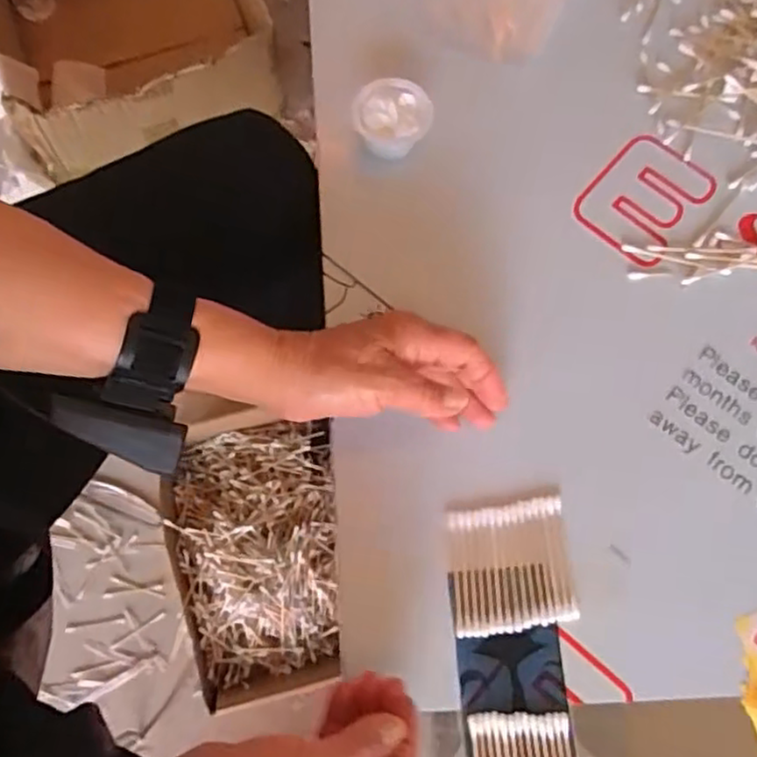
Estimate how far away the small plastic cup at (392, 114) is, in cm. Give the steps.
Endpoints: (351, 118), (433, 118)
Actual size: about 5.7 cm
Apparent size = 433 - 351 = 82 px
Focal length: about 690 px
Depth = focal length * actual size / apparent size = 690 * 5.7 / 82 = 48.0 cm
